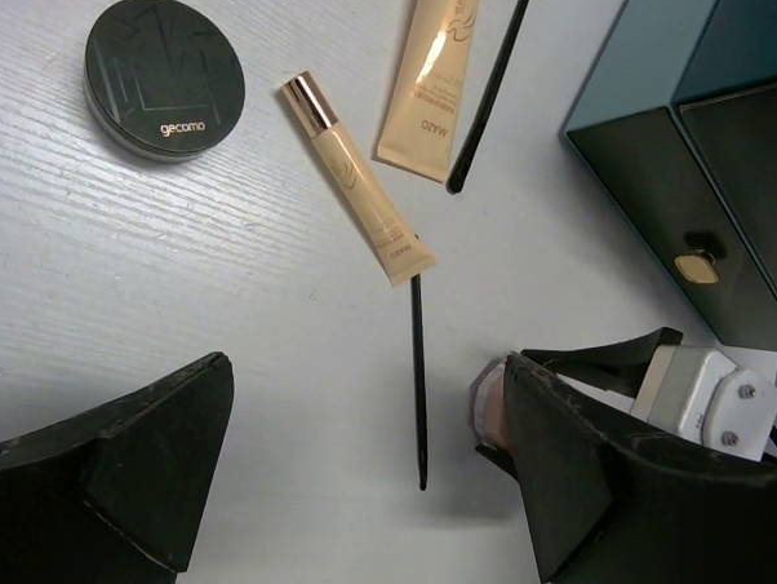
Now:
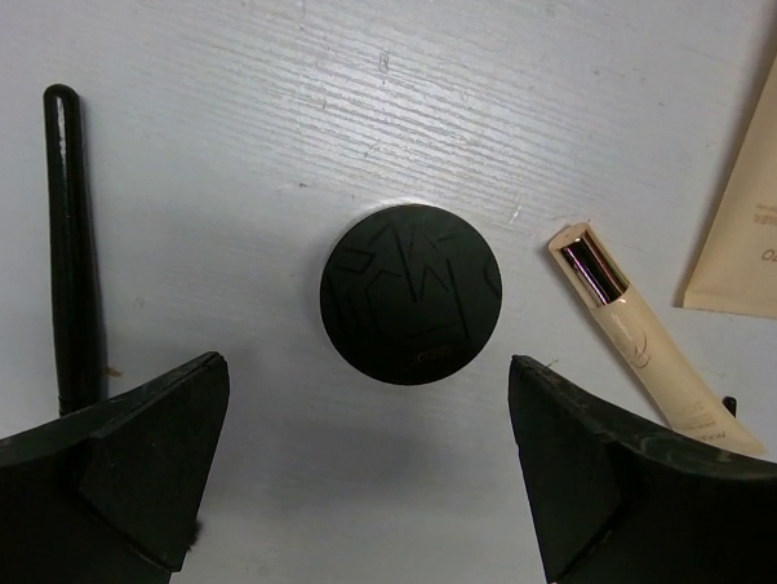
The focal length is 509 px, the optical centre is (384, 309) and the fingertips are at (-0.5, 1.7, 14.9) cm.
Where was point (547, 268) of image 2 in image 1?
[281, 108]
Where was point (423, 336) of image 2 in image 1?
[181, 110]
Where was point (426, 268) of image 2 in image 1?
[183, 53]
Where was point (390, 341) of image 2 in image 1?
[152, 107]
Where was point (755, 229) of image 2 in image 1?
[415, 101]
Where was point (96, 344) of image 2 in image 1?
out of view
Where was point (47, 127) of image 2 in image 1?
out of view
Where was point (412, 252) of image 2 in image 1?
[171, 36]
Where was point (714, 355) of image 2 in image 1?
[401, 201]
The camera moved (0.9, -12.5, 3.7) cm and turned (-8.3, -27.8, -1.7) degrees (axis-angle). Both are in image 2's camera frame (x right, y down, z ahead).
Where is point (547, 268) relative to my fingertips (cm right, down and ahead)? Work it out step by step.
In image 1: (281, 108)
Lens distortion: small
Corrected for the turn = (281, 108) rotated by (8.3, 27.8, 1.7) degrees = (544, 10)
Parallax in y = 10 − 268 = -258 px
Pixels from centre = 10 − 309 = -299 px
Depth = (focal length × move down − pixels from centre × move ahead) ÷ parallax = (509 × (-12.5) − (-299) × 3.7) ÷ (-258) = (-6362.5 − (-1106.3)) ÷ (-258) = -5256.2 ÷ (-258) = 20.4 cm
Right of the camera = (x − centre x) × depth ÷ focal length = (547 − 384) × 20.4 ÷ 509 = 6.5 cm
Down from the camera = (y − centre y) × depth ÷ focal length = (268 − 309) × 20.4 ÷ 509 = -1.6 cm
Offset = (right, down, depth) − fingertips = (6.5, -1.6, 20.4) − (-0.5, 1.7, 14.9) = (7.0, -3.3, 5.5) cm
Would closing now pinch that exact spot? no
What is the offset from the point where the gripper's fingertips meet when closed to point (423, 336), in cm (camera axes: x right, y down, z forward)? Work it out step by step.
In image 1: (181, 110)
Lens distortion: small
Corrected for the turn = (181, 110) rotated by (8.3, 27.8, 1.7) degrees = (441, 33)
Parallax in y = 33 − 336 = -303 px
Pixels from centre = 33 − 309 = -276 px
Depth = (focal length × move down − pixels from centre × move ahead) ÷ parallax = (509 × (-12.5) − (-276) × 3.7) ÷ (-303) = (-6362.5 − (-1021.2)) ÷ (-303) = -5341.3 ÷ (-303) = 17.6 cm
Right of the camera = (x − centre x) × depth ÷ focal length = (423 − 384) × 17.6 ÷ 509 = 1.3 cm
Down from the camera = (y − centre y) × depth ÷ focal length = (336 − 309) × 17.6 ÷ 509 = 0.9 cm
Offset = (right, down, depth) − fingertips = (1.3, 0.9, 17.6) − (-0.5, 1.7, 14.9) = (1.8, -0.8, 2.7) cm
Would closing now pinch that exact spot? no
